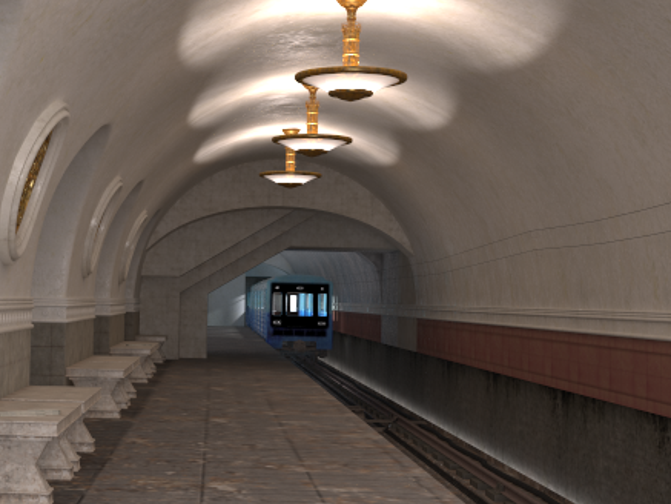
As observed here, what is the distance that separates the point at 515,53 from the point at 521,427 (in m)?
7.38

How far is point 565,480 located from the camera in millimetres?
16562

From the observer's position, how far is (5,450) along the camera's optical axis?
798 centimetres

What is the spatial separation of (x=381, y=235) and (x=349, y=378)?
14192mm

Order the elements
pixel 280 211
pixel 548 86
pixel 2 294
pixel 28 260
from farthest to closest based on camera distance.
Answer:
pixel 280 211
pixel 548 86
pixel 28 260
pixel 2 294

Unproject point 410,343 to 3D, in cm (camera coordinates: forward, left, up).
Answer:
(2851, -151, -187)

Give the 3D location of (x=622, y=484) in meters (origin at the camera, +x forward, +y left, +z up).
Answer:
(14.36, -2.86, -2.34)

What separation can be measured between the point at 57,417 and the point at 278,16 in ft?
18.6

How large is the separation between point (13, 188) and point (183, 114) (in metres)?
7.34

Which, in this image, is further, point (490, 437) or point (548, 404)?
point (490, 437)

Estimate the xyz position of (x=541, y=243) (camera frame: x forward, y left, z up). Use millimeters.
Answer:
(16885, -2451, 112)

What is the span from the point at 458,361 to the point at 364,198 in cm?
492

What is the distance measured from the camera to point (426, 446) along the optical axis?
21562 millimetres

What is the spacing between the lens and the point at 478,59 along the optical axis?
1373cm

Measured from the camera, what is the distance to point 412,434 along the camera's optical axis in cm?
2350

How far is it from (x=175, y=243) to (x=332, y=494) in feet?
61.2

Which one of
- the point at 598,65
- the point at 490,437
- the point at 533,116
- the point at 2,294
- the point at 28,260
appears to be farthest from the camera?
the point at 490,437

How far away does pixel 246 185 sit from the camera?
87.3ft

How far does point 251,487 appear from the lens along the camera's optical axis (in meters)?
9.16

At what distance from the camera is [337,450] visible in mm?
11631

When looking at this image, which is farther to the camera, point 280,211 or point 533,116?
point 280,211

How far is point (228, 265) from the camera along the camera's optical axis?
2866 centimetres

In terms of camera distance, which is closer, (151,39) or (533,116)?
(151,39)
